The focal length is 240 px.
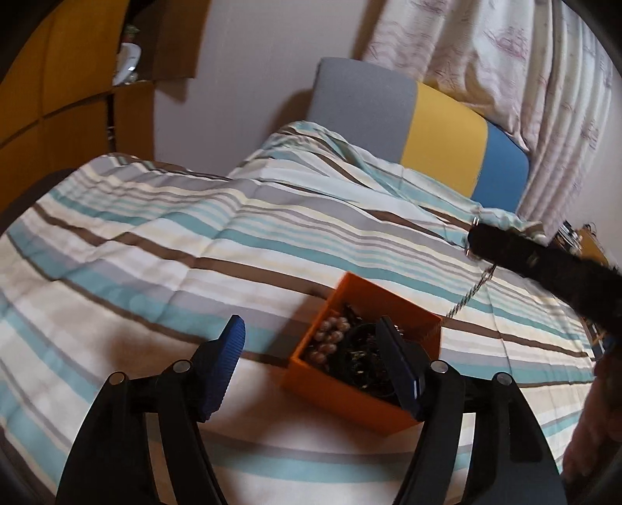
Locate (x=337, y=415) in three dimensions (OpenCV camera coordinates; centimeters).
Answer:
(2.1, 12.1, 15.9)

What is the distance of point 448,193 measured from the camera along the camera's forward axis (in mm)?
854

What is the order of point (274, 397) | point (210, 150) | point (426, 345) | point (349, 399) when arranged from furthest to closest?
1. point (210, 150)
2. point (426, 345)
3. point (274, 397)
4. point (349, 399)

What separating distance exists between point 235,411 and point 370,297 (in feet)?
0.492

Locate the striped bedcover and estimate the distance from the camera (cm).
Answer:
[194,248], 25.1 cm

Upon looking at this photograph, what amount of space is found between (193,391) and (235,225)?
24.5cm

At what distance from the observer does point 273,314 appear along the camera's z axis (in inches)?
8.57

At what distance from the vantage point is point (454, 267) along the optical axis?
1.171 ft

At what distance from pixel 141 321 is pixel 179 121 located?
4.487ft

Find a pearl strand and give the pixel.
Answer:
(329,338)

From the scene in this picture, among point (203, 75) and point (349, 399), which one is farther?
point (203, 75)

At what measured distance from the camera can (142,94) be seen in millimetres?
816

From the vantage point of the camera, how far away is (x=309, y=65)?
85.0 cm

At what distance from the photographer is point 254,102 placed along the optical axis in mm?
991

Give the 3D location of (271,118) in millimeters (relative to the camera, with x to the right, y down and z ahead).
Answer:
(-196, -713, 1045)

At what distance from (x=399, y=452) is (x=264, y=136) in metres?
1.297

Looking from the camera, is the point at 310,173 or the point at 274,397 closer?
the point at 274,397

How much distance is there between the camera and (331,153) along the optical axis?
2.242 feet

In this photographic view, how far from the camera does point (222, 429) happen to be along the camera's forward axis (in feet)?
0.435
